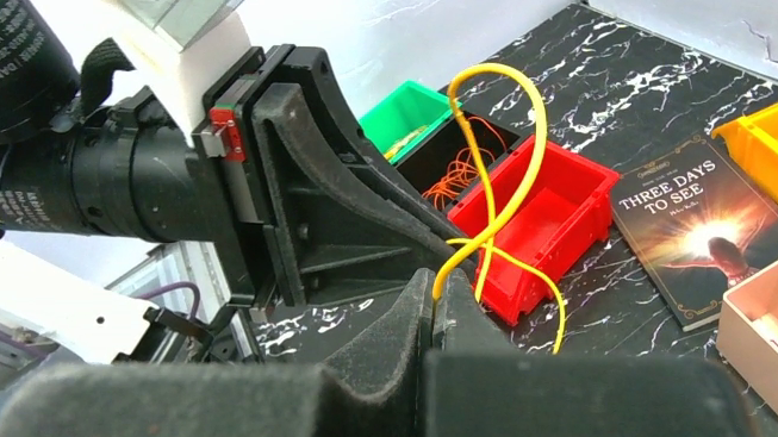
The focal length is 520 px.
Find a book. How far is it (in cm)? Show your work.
Location: (704, 229)
Edges: (644, 267), (750, 178)
Apparent size = sqrt((750 - 644)^2 + (267 - 178)^2) = 138 px
True size: about 15.0 cm
Depth = focal length * true size / apparent size = 520 * 15.0 / 138 = 56.5 cm
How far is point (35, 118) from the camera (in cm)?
17.8
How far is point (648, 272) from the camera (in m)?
0.523
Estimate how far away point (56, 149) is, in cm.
19.5
